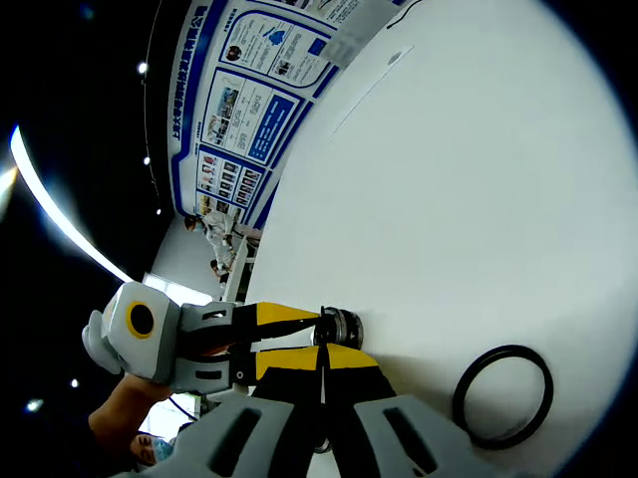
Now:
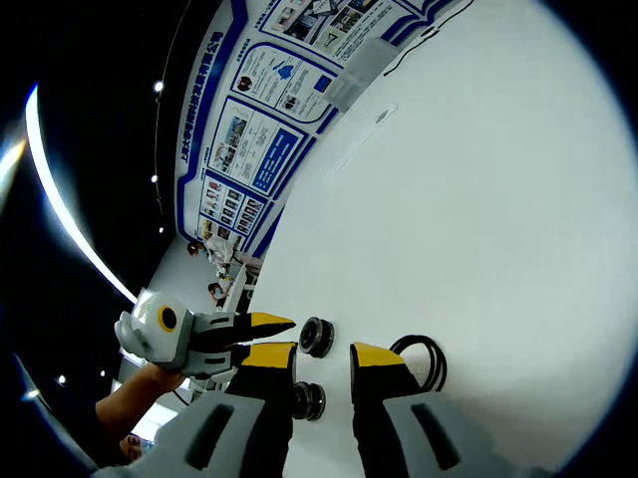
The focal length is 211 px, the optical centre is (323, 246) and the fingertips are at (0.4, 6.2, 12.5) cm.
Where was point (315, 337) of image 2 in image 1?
[337, 336]
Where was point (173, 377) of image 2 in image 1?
[163, 390]
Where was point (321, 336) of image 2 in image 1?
[346, 335]
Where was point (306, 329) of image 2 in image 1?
[320, 327]
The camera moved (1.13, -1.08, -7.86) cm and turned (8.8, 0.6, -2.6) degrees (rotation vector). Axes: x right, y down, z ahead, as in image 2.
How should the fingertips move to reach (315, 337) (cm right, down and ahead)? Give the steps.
Same point in image 1: (337, 336)
Lens distortion: small
Corrected for the turn = (337, 336) rotated by (-8.8, -0.6, 2.6) degrees = (331, 378)
Shift in y = 378 - 337 = 41 px
Pixels from centre = 378 - 246 = 132 px
Depth = (focal length * move down - pixels from centre * move ahead) / shift = (211 * (-1.08) - 132 * (-7.86)) / 41 = (-227.88 - (-1037.52)) / 41 = 809.64 / 41 = 19.7 cm
Right of the camera ≈ -0.8 cm
Down from the camera ≈ 9.1 cm
From the fingertips = (right, down, depth) - fingertips = (-0.8, 9.1, 19.7) - (0.4, 6.2, 12.5) = (-1.2, 2.9, 7.2) cm
Between the fingers? no
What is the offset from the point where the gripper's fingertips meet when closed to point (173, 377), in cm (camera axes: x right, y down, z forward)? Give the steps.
Same point in image 1: (163, 390)
Lens distortion: too large to triangulate
Depth ≈ 15.4 cm
Right of the camera ≈ -16.4 cm
Down from the camera ≈ 14.5 cm
From the fingertips = (right, down, depth) - fingertips = (-16.4, 14.5, 15.4) - (0.4, 6.2, 12.5) = (-16.8, 8.3, 2.9) cm
Between the fingers? no
